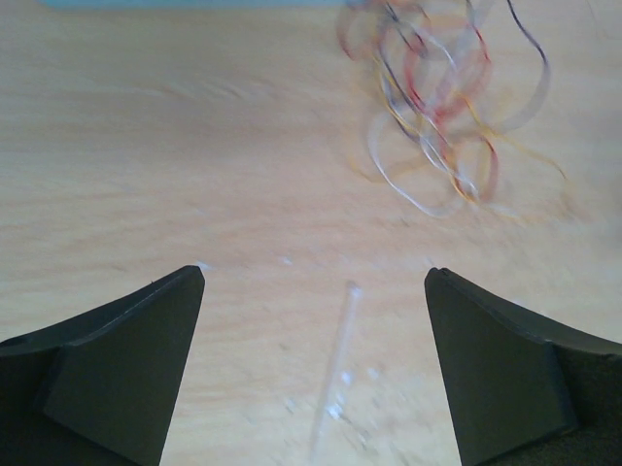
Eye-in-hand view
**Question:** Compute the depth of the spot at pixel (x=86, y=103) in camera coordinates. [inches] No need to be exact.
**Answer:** 12 inches

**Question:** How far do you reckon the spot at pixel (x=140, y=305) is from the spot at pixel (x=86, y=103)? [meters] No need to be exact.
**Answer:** 0.27 meters

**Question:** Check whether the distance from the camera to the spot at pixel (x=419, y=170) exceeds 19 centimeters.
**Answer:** Yes

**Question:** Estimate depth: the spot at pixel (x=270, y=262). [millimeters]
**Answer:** 320 millimeters

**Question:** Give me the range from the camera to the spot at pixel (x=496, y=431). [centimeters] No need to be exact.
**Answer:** 9 centimeters

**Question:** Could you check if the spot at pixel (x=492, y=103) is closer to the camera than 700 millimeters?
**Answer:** Yes

